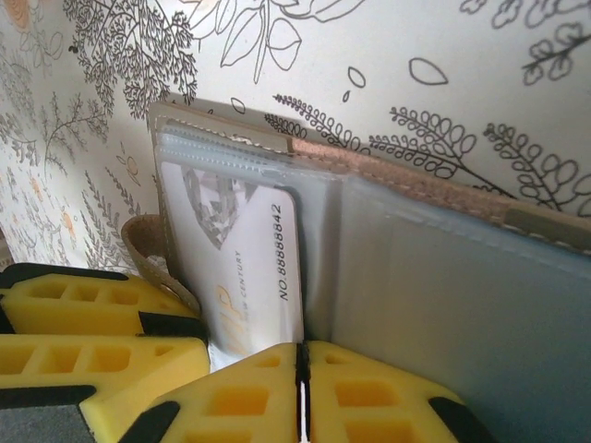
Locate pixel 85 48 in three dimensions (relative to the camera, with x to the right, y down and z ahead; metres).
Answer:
(-0.081, -0.066, 0.136)

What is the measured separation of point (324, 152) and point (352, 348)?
4.5 centimetres

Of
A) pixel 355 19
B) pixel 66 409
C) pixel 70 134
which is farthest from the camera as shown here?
pixel 70 134

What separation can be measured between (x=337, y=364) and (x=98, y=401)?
0.058m

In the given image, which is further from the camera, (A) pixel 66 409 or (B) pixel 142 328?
(B) pixel 142 328

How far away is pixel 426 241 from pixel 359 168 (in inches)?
0.72

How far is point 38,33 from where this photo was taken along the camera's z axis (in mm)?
163

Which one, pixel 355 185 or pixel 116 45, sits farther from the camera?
pixel 116 45

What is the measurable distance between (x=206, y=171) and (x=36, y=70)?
0.156 metres

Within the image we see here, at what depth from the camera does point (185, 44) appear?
0.095 meters

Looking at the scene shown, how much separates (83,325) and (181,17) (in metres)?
0.099

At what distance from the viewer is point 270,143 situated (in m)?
0.080

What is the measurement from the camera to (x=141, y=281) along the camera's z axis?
13.7cm

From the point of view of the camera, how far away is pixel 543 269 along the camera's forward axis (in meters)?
0.052

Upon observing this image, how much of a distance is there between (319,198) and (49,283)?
106mm

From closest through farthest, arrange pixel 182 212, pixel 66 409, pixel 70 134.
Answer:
pixel 66 409 → pixel 182 212 → pixel 70 134

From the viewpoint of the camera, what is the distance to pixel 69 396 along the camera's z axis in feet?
0.277

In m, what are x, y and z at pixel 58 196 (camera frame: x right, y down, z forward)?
(-0.152, -0.016, 0.227)

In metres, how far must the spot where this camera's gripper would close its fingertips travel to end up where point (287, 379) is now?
0.023

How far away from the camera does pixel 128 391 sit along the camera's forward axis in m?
0.091

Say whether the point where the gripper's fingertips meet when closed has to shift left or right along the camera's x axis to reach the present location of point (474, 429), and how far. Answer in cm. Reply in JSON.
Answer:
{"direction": "right", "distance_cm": 2.6}

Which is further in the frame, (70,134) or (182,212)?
(70,134)

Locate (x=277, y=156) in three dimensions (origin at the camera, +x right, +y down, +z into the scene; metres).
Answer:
(-0.004, -0.014, 0.078)

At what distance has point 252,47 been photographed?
80 mm

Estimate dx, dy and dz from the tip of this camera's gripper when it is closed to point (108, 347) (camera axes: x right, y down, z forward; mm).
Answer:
(-55, 0, 9)

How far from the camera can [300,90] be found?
0.075 meters

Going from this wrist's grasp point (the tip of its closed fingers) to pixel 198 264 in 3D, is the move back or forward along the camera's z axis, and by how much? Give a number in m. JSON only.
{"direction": "forward", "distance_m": 0.019}
